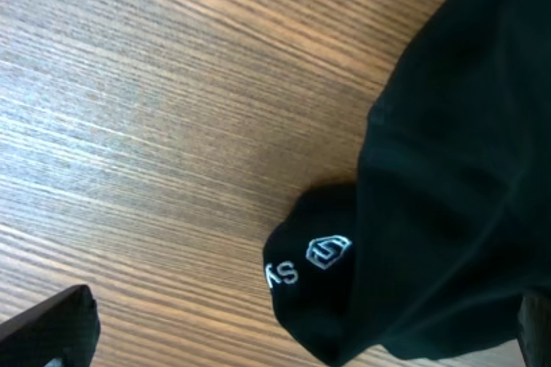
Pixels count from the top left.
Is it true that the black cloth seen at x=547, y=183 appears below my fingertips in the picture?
no
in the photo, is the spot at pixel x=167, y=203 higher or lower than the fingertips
higher
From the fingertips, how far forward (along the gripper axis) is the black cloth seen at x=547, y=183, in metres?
0.092 m
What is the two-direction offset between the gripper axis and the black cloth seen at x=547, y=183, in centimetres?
right 10.3 cm, then down 2.2 cm
